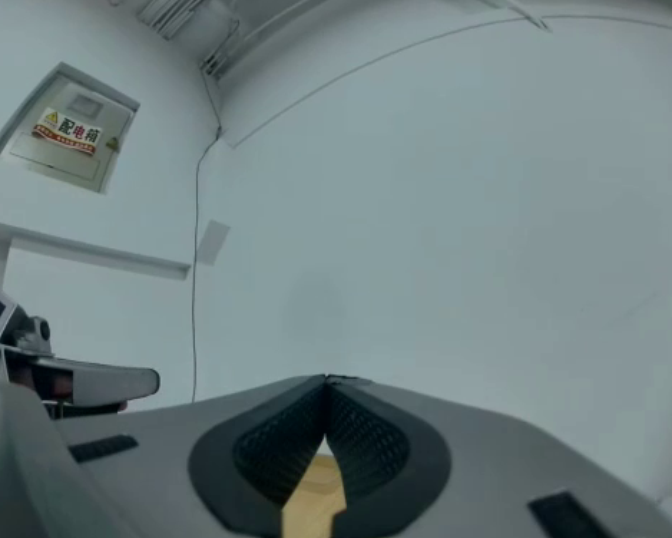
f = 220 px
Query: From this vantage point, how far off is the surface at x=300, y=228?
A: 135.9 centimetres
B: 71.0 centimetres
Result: B
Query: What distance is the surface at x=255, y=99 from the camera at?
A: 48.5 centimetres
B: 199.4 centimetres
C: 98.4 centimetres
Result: C
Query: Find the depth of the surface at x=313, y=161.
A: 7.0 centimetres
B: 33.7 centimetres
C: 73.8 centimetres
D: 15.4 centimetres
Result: C
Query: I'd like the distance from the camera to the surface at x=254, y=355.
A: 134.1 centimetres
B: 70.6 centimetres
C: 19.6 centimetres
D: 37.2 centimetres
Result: B
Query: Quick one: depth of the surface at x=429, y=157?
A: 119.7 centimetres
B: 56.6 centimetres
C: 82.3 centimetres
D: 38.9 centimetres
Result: B
